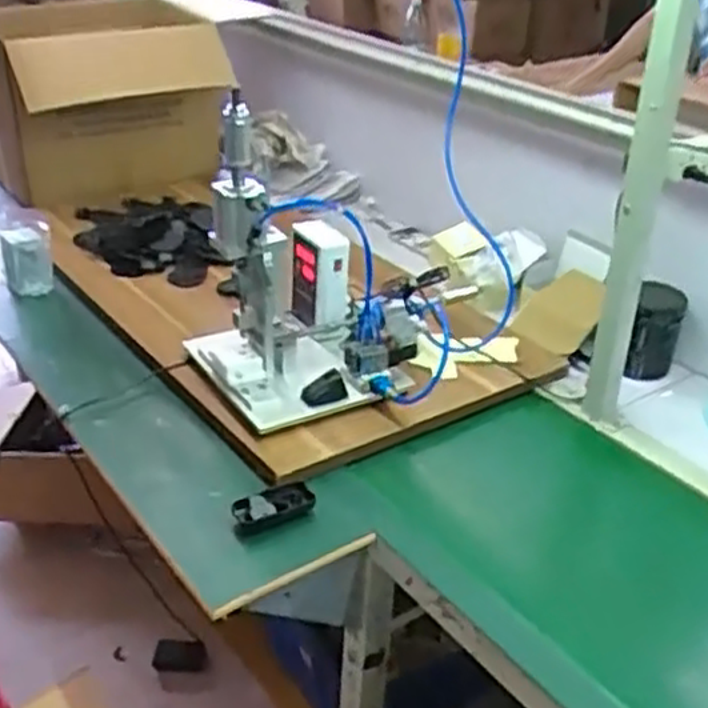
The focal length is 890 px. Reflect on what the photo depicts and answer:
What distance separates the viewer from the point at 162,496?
1.260m

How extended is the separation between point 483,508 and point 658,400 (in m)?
0.374

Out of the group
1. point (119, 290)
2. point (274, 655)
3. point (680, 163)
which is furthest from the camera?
point (274, 655)

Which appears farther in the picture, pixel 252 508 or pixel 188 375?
pixel 188 375

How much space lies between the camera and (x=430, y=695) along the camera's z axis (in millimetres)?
1644

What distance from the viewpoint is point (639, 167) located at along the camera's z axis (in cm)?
138.9

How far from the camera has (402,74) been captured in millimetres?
2416

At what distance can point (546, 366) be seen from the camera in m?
1.643

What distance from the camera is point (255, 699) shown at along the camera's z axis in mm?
1924

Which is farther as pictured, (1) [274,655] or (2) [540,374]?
(1) [274,655]

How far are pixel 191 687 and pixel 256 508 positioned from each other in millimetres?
916

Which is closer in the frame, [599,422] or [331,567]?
[331,567]

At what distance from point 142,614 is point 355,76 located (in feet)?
4.735

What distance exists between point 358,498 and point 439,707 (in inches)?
23.41

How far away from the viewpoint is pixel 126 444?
1307 millimetres

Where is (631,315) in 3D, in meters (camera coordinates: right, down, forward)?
(0.471, -0.066, 1.510)

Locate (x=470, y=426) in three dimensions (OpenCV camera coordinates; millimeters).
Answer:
(198, 123, 1515)

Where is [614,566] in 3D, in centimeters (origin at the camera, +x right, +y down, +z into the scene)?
(44.2, 36.0, 150.5)

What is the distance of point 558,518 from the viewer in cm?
152.9

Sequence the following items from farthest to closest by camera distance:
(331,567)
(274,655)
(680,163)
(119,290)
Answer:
(274,655) > (119,290) > (680,163) > (331,567)

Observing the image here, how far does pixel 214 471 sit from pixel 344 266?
1.616 ft

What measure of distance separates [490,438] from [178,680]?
0.931 m

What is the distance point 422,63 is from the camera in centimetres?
243.4
